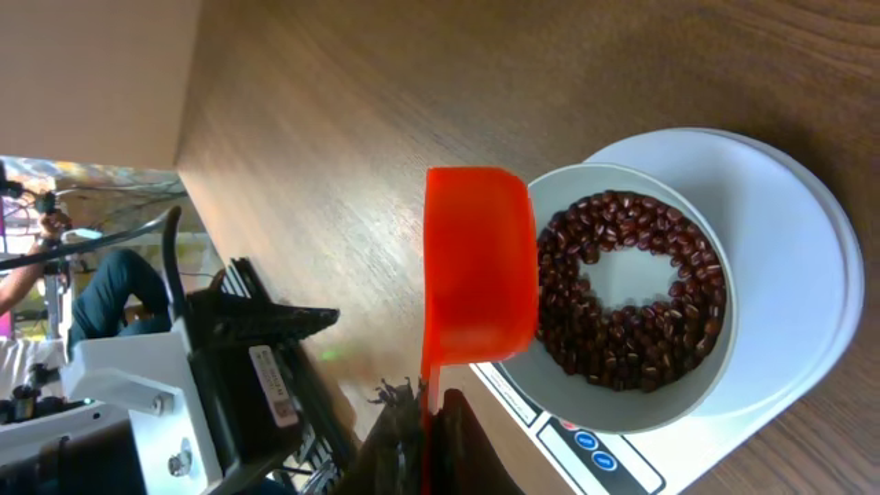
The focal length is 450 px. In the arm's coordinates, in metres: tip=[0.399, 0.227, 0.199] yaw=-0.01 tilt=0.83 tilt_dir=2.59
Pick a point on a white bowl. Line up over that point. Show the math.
White bowl: pixel (630, 275)
Where the gripper would land: (666, 311)
Gap right in the picture ≈ -0.019 m
Gap up in the picture ≈ 0.016 m
Picture right, in the arm's axes = (cos(yaw), sin(yaw)) = (cos(-0.01), sin(-0.01)) = (1.000, -0.010)
Picture up, in the arm's axes = (-sin(yaw), cos(yaw)) = (0.010, 1.000)
Move = gap right × picture right + gap up × picture up = -0.019 × (1.000, -0.010) + 0.016 × (0.010, 1.000) = (-0.019, 0.016) m
Goal = tip + move = (0.399, 0.227) + (-0.019, 0.016) = (0.380, 0.243) m
Distance to move = √((-0.019)² + 0.016²) = 0.025 m
Lined up already (within 0.02 m)? 0.025 ≥ 0.02, so no
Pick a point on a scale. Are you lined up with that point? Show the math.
Scale: pixel (774, 213)
Where the gripper would land: (666, 311)
Gap right in the picture ≈ 0.040 m
Gap up in the picture ≈ 0.046 m
Picture right, in the arm's axes = (cos(yaw), sin(yaw)) = (cos(-0.01), sin(-0.01)) = (1.000, -0.010)
Picture up, in the arm's axes = (-sin(yaw), cos(yaw)) = (0.010, 1.000)
Move = gap right × picture right + gap up × picture up = 0.040 × (1.000, -0.010) + 0.046 × (0.010, 1.000) = (0.040, 0.046) m
Goal = tip + move = (0.399, 0.227) + (0.040, 0.046) = (0.439, 0.273) m
Distance to move = √(0.040² + 0.046²) = 0.061 m
Lined up (within 0.02 m)? 0.061 ≥ 0.02, so no
